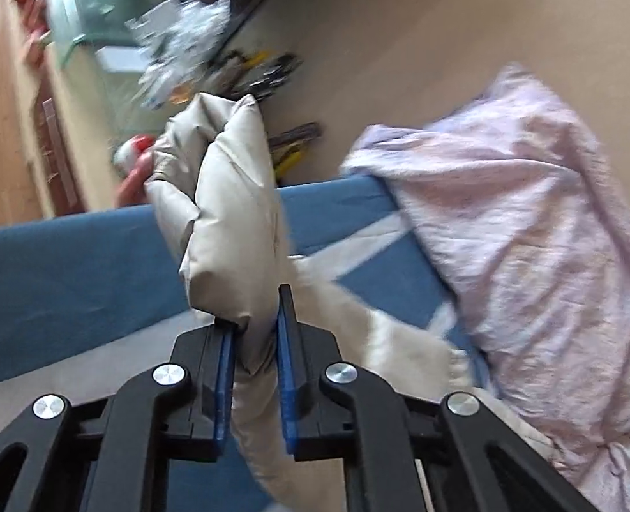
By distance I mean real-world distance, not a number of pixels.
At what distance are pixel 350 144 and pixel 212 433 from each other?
0.751 meters

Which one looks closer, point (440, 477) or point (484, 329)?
point (440, 477)

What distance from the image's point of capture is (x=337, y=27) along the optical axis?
0.710 meters

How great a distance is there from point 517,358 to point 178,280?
427 millimetres

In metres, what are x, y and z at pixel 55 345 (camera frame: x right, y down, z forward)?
(-0.123, 0.049, 0.158)

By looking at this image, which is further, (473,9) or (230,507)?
(473,9)

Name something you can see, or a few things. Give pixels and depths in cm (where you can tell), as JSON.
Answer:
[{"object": "wall", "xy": [600, 18]}, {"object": "bed", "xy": [36, 283], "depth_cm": 16.2}]

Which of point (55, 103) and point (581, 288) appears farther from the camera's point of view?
point (55, 103)

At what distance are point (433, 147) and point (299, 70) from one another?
43.2 cm

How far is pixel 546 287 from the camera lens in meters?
0.438

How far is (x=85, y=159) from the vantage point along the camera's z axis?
585mm

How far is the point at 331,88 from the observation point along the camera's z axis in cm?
75.5

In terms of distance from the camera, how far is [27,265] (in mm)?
161

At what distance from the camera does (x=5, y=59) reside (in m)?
0.776

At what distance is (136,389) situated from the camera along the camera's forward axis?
0.224ft

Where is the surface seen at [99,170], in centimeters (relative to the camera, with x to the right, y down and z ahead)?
(-37.4, -14.3, 59.7)

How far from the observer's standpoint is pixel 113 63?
2.008 feet

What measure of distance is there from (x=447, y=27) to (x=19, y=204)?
0.989 m
